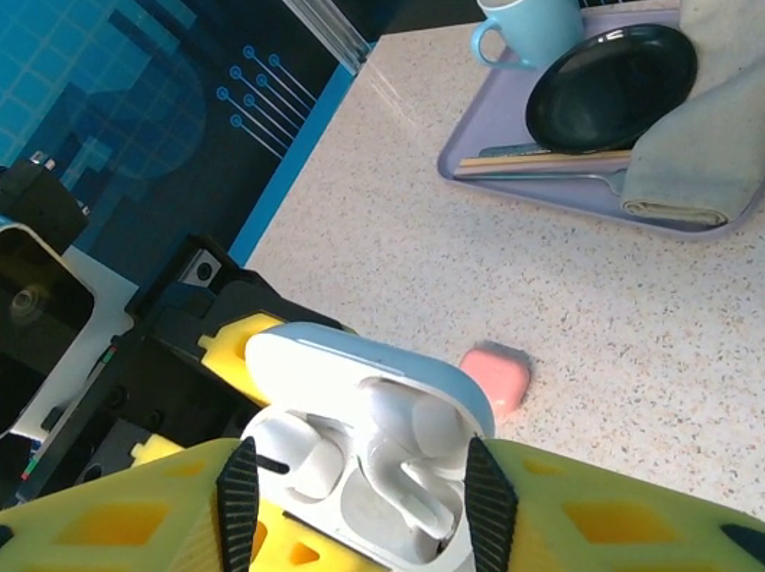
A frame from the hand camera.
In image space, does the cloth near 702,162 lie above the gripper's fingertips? Yes
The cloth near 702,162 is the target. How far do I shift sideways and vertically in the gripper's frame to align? Right: 9.9 inches, down: 1.9 inches
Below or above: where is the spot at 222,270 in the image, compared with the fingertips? Above
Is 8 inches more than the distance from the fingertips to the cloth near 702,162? No
